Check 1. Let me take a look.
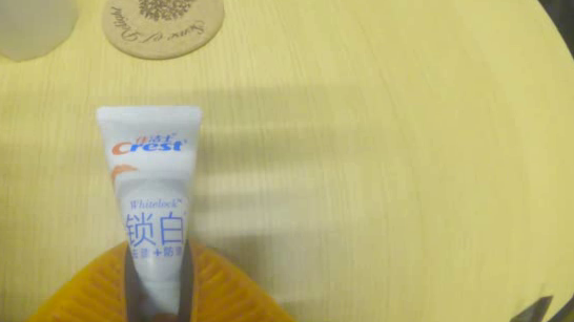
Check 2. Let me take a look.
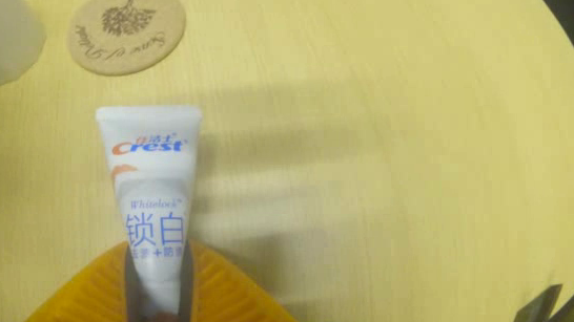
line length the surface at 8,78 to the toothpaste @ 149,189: 17.8 centimeters.
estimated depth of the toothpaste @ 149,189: 12.7 centimeters.
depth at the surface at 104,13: 20.9 centimeters.
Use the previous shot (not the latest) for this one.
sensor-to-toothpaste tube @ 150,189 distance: 12.7 centimeters.
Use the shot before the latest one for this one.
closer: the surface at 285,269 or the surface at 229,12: The surface at 285,269.
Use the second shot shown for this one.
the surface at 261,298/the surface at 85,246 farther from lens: The surface at 85,246.
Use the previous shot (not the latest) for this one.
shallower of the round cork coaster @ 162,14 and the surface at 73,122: The surface at 73,122.
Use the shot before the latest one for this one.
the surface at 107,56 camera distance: 20.1 centimeters.
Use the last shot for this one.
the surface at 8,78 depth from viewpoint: 18.0 centimeters.
